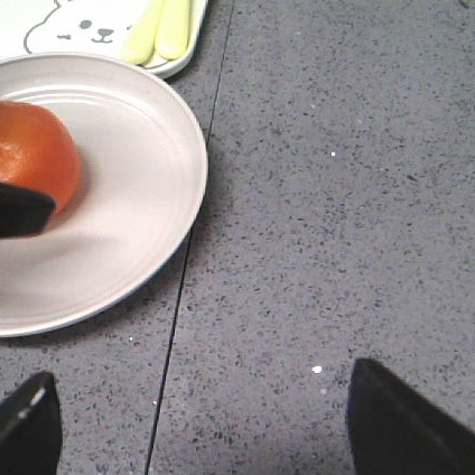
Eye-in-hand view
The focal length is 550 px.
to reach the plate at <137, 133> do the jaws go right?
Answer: no
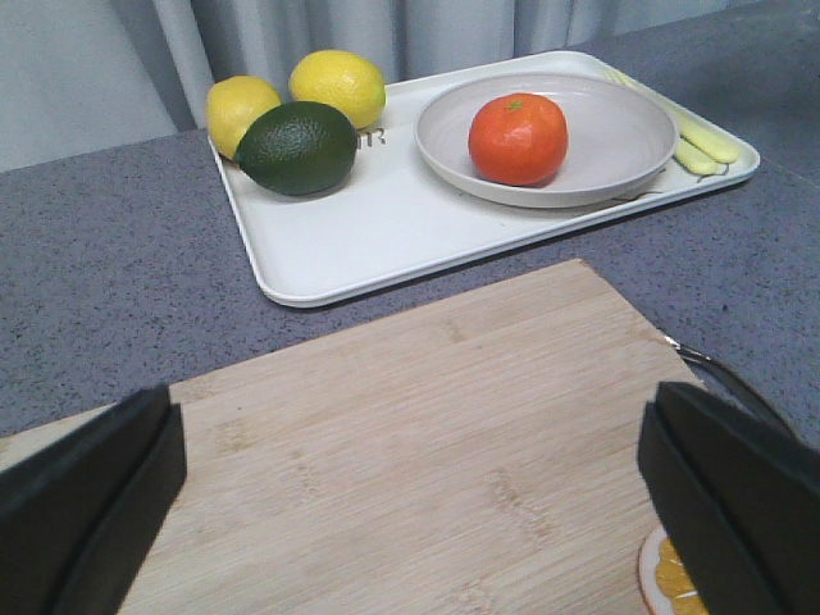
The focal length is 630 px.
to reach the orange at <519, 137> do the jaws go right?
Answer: yes
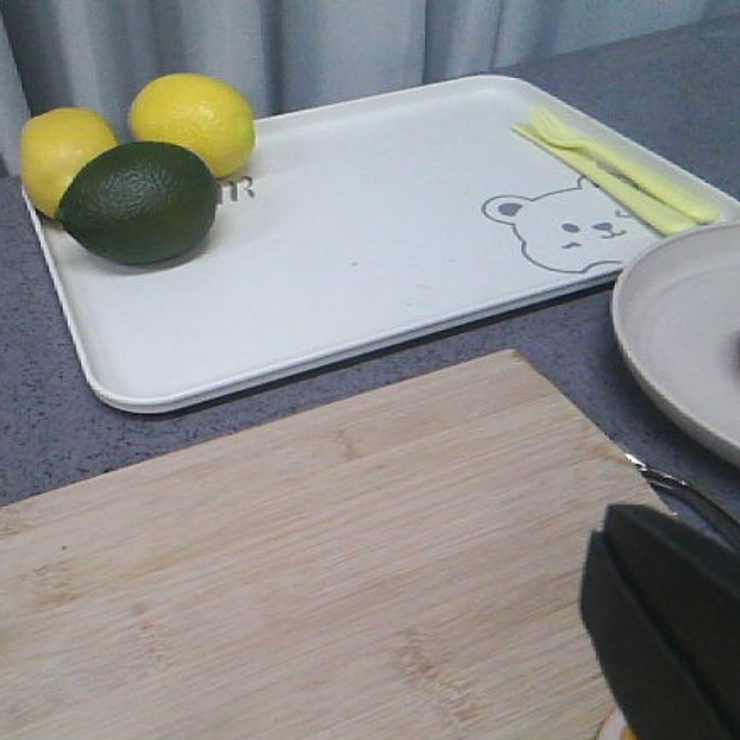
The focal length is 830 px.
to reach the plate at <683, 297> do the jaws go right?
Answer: yes
